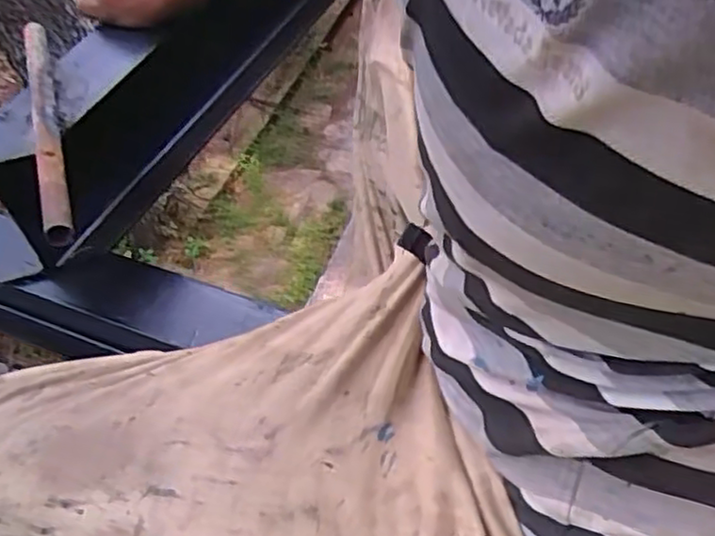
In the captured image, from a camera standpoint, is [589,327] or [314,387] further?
[314,387]

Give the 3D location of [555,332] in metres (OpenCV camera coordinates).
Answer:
(0.076, 0.025, 0.268)

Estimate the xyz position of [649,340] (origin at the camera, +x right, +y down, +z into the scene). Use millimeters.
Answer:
(96, 24, 231)

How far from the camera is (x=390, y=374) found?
413 mm

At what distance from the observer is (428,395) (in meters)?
0.414

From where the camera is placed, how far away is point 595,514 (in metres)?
0.319

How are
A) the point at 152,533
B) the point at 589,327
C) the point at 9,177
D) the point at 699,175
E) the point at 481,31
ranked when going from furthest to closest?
the point at 9,177, the point at 152,533, the point at 589,327, the point at 481,31, the point at 699,175

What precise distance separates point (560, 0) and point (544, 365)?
7.57 inches

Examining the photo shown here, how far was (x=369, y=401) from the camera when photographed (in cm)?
40.1

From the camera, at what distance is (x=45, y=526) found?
1.169 ft

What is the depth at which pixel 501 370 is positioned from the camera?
33.8cm

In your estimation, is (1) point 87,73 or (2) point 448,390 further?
(1) point 87,73

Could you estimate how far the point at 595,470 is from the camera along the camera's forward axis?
1.053 ft

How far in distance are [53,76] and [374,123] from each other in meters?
0.304

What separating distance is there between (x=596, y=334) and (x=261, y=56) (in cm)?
80.3

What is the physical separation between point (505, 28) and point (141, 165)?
683 mm

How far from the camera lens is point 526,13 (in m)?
0.165

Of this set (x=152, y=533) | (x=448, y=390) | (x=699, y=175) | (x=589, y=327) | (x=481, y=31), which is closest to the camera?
(x=699, y=175)

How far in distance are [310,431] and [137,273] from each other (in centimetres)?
40.3

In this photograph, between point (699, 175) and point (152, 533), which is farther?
point (152, 533)

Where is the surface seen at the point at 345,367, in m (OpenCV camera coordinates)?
(-0.007, 0.059, 0.410)

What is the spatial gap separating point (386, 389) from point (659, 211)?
0.865 feet

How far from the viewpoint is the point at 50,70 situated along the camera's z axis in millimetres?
670
